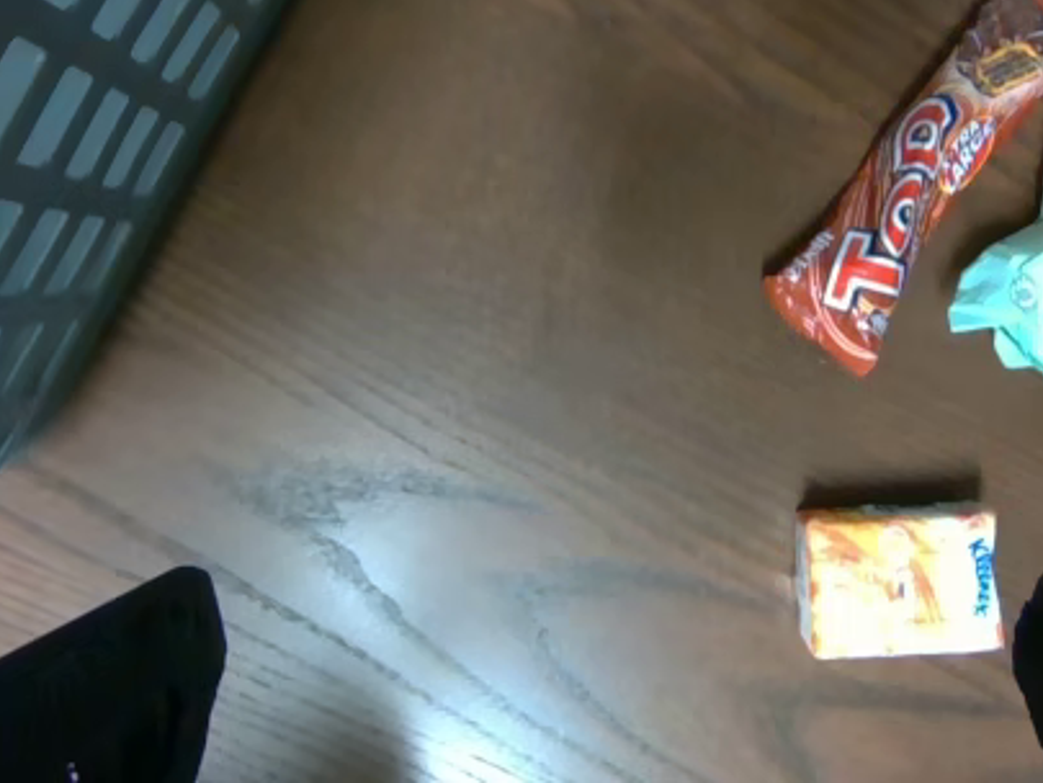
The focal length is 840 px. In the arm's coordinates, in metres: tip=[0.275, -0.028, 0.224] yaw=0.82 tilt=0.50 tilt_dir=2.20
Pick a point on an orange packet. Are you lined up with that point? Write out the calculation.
Orange packet: pixel (1031, 37)
Going straight down, the gripper lands at: (554, 428)
Error right in the picture ≈ 0.182 m
Error up in the picture ≈ 0.154 m
Picture right, in the arm's axes = (cos(yaw), sin(yaw)) = (cos(0.82), sin(0.82)) = (0.682, 0.731)
Picture up, in the arm's axes = (-sin(yaw), cos(yaw)) = (-0.731, 0.682)
Move = error right × picture right + error up × picture up = 0.182 × (0.682, 0.731) + 0.154 × (-0.731, 0.682) = (0.012, 0.238) m
New position = tip + move = (0.275, -0.028) + (0.012, 0.238) = (0.287, 0.210) m
Length of the move = √(0.012² + 0.238²) = 0.238 m
Lined up (within 0.02 m)? 0.238 ≥ 0.02, so no
